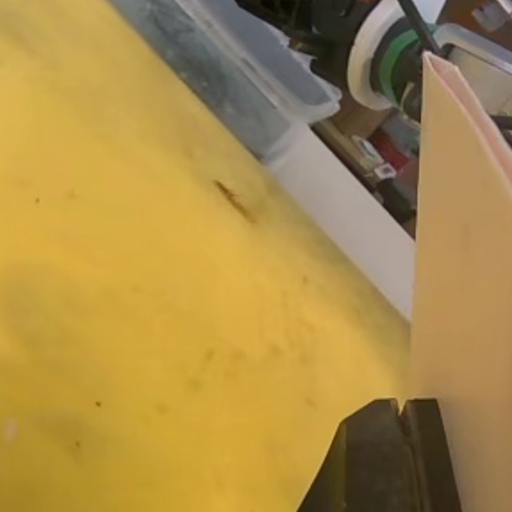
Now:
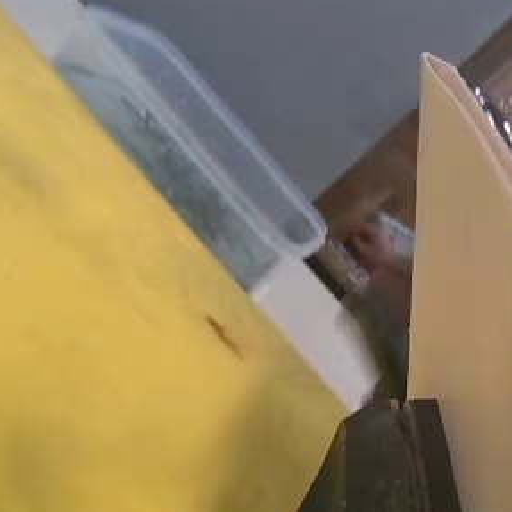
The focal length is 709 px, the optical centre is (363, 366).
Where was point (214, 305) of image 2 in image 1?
[224, 171]
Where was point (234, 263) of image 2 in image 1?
[244, 131]
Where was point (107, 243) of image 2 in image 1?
[104, 101]
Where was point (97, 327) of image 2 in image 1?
[93, 180]
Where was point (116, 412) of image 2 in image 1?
[117, 263]
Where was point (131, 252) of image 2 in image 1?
[130, 112]
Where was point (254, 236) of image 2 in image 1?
[261, 98]
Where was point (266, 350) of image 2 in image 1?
[281, 219]
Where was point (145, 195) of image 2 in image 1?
[145, 59]
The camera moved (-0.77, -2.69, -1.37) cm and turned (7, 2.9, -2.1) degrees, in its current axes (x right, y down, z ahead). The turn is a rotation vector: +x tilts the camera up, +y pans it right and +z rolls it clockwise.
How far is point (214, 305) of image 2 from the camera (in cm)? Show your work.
Match in image 1: (224, 171)
Lens distortion: small
Corrected for the turn = (224, 171) rotated by (-7, -2.9, 2.1) degrees = (196, 255)
Shift in y = 255 - 305 = -50 px
Pixels from centre = 255 - 366 = -111 px
Depth = (focal length * move down - pixels from centre * move ahead) / shift = (709 * (-2.69) - (-111) * (-1.37)) / (-50) = (-1907.21 - 152.07) / (-50) = -2059.28 / (-50) = 41.2 cm
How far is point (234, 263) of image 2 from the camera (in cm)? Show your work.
Match in image 1: (244, 131)
Lens distortion: small
Corrected for the turn = (244, 131) rotated by (-7, -2.9, 2.1) degrees = (218, 217)
Shift in y = 217 - 263 = -46 px
Pixels from centre = 217 - 366 = -149 px
Depth = (focal length * move down - pixels from centre * move ahead) / shift = (709 * (-2.69) - (-149) * (-1.37)) / (-46) = (-1907.21 - 204.13) / (-46) = -2111.34 / (-46) = 45.9 cm
